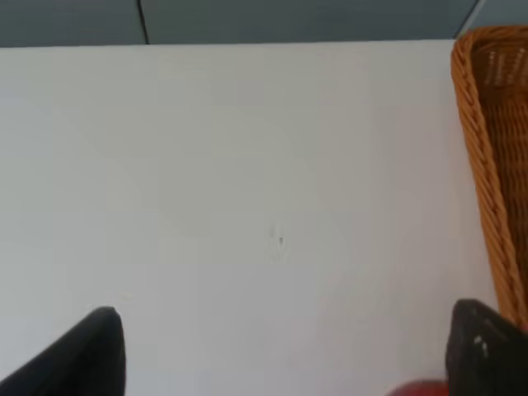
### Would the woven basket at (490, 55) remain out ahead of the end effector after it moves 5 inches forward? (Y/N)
Y

